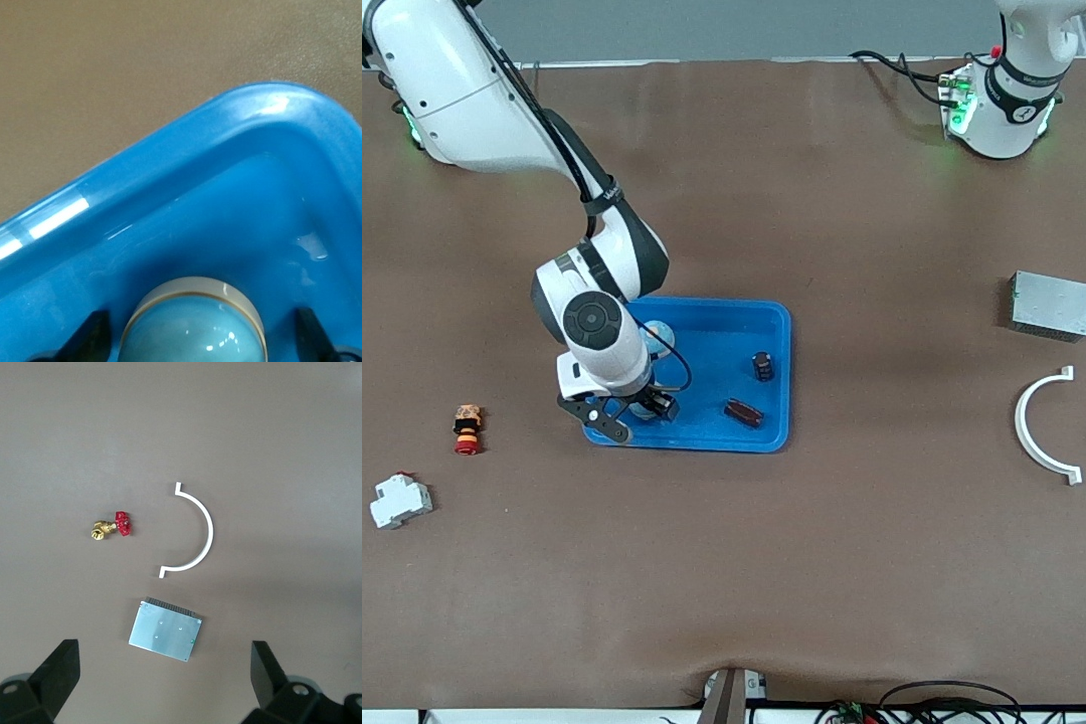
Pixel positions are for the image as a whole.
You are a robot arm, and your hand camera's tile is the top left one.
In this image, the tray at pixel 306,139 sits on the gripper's right.
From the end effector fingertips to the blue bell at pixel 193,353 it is 5.1 cm.
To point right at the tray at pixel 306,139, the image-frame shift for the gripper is up.
